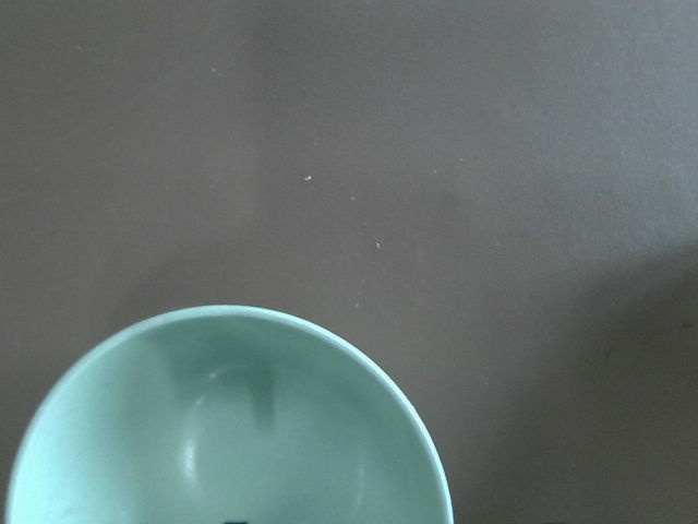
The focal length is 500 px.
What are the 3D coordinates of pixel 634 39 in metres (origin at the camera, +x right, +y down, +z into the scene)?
(0.113, -0.087, 0.199)

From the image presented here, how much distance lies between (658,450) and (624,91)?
0.465 ft

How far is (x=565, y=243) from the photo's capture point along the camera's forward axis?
0.656 feet

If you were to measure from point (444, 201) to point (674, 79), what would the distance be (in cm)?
10.2

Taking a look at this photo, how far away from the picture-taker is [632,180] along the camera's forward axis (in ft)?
0.652

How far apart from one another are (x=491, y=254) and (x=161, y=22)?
167mm

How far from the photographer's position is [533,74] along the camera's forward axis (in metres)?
0.201

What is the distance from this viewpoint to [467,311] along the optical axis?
20.2cm

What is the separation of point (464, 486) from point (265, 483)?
0.078 m

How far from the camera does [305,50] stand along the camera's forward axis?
207 millimetres

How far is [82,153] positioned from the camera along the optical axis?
0.212 meters

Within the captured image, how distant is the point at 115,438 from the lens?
18.1cm

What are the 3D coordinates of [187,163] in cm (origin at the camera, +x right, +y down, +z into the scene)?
(-6.8, -4.0, 20.9)

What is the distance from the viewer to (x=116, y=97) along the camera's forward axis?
211 mm

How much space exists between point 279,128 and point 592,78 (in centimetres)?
12.7

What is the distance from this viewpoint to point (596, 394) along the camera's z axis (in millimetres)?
198

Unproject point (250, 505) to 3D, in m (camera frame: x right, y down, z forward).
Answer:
(-0.039, 0.096, 0.197)

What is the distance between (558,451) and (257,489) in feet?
0.391
